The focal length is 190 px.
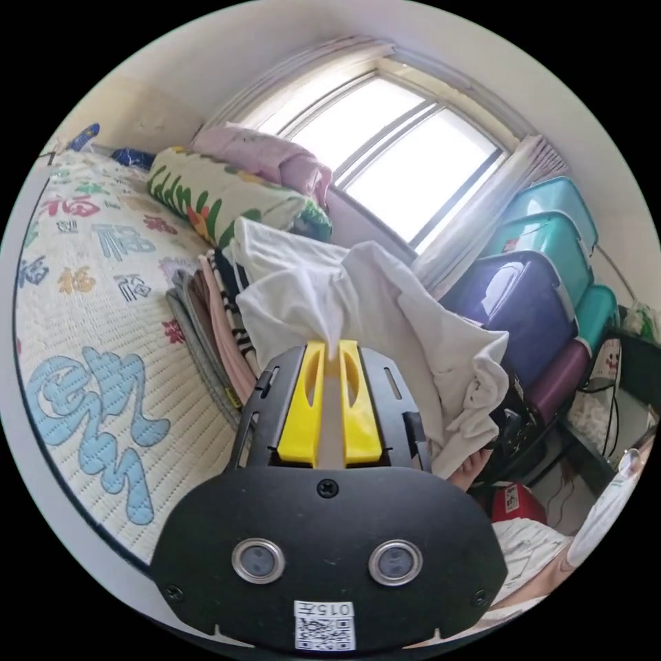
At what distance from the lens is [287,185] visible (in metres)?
0.582

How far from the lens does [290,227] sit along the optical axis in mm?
578
